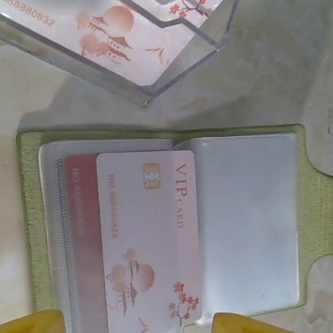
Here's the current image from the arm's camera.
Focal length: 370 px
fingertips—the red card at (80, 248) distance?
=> 2.5 inches in a straight line.
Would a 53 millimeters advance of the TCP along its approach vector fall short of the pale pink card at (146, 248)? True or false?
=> true
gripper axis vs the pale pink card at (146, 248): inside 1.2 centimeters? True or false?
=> false
